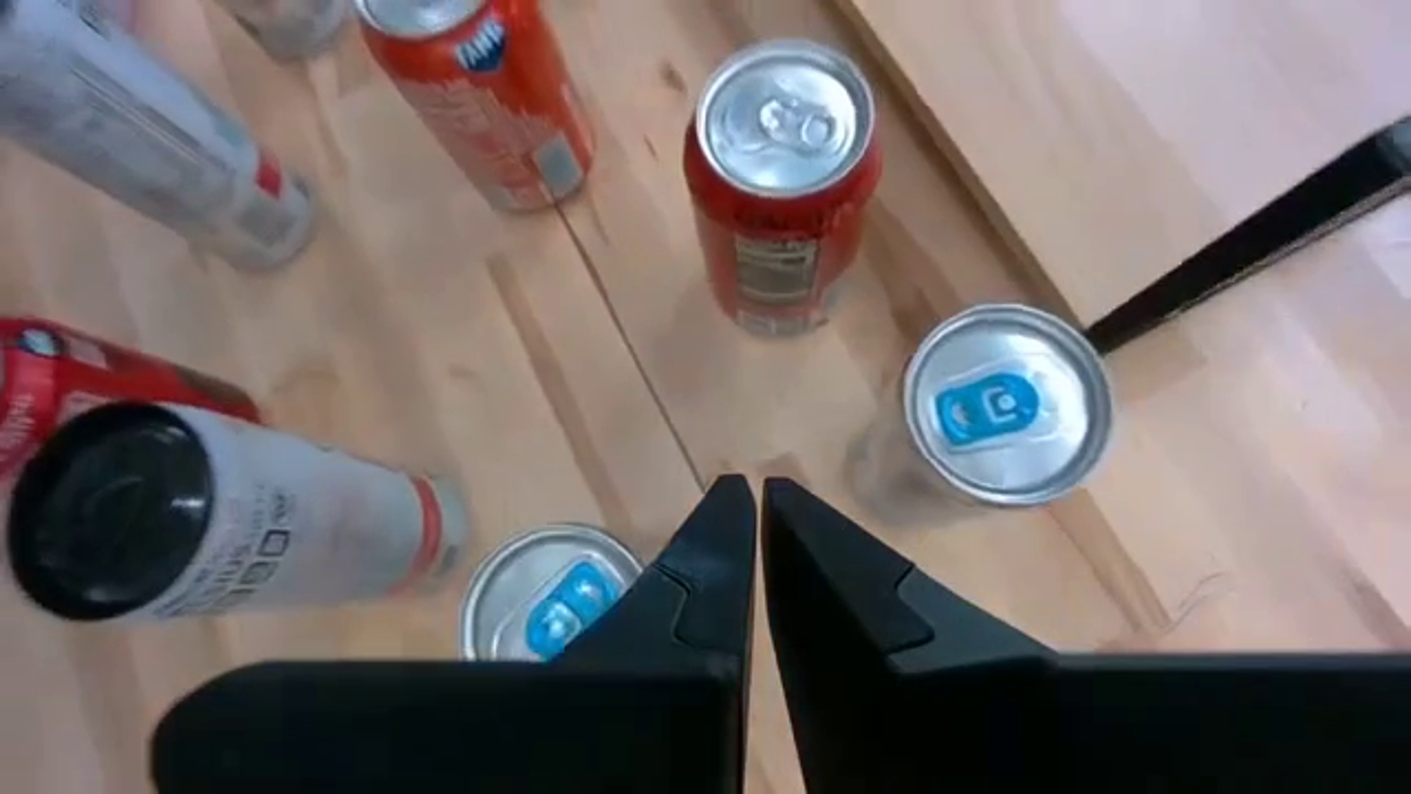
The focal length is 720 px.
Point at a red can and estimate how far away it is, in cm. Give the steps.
Position in the image: (781, 146)
Edge pixels: (692, 198), (878, 176)
Size in the image = √((878 - 692)² + (198 - 176)²) = 187 px
Real size ≈ 5.8 cm
Depth = focal length × real size / size in the image = 720 × 5.8 / 187 = 22.3 cm
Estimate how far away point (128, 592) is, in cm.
17.1
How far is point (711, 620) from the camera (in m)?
0.064
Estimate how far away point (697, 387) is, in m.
0.327
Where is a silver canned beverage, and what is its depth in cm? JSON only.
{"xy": [104, 113], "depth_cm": 25.5}
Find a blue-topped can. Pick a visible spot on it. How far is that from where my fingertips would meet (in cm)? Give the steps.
Where the fingertips would meet: pixel (770, 513), depth ≈ 10.9 cm
Blue-topped can: pixel (997, 433), depth ≈ 17.8 cm
Forward = object depth - fingertip depth = 17.8 - 10.9 = 6.9 cm
Right of the fingertips ≈ 6.3 cm
Down from the fingertips ≈ -0.8 cm
Distance = √(forward² + right² + down²) = √(6.9² + 6.3² + (-0.8)²) = 9.4 cm
